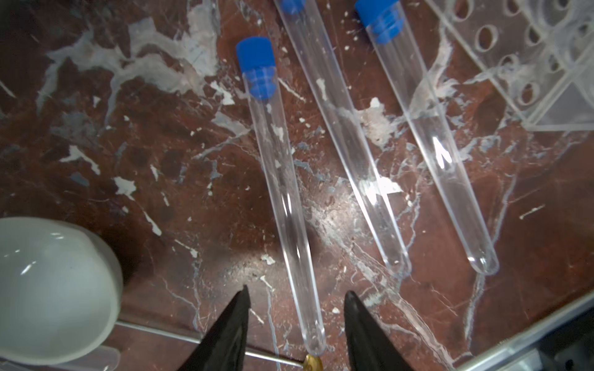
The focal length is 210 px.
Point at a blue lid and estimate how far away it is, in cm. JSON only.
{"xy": [254, 48], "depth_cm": 8.9}
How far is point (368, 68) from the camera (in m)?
0.10
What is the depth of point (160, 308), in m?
0.12
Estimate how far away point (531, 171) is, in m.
0.13
